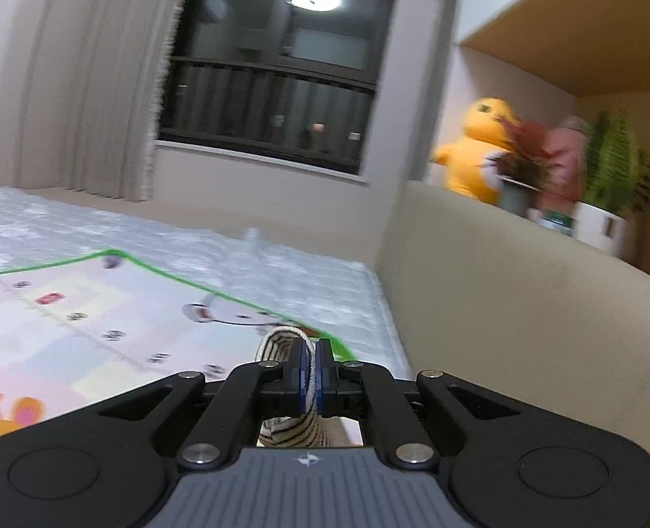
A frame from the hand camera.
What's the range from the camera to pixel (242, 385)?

That's 8.3 centimeters.

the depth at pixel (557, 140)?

I'd say 73.0 centimeters.

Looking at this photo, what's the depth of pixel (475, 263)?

56.2 centimeters, roughly.

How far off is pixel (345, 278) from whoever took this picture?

Around 106.3 centimeters.

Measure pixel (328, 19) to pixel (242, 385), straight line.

Best guess: 231.0 centimeters.

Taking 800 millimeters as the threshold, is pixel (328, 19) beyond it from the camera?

yes

